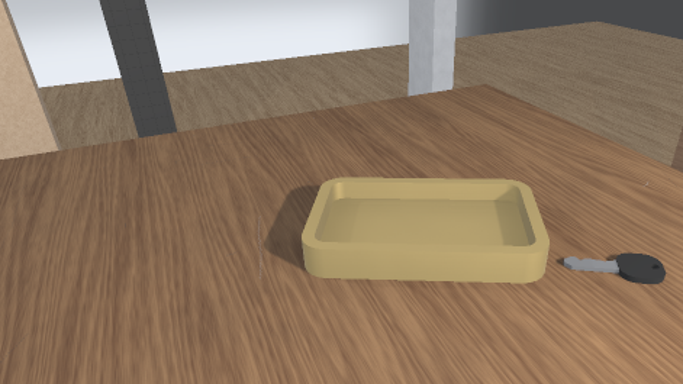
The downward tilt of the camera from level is 27 deg.
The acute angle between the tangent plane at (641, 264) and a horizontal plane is 0 deg.
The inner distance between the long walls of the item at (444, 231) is 60mm.
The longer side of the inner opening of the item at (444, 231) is 98mm.
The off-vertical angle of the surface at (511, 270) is 0 deg.
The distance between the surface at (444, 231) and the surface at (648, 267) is 92mm.
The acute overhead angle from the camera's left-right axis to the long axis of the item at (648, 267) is 14 deg.
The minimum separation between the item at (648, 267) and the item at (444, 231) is 9mm.
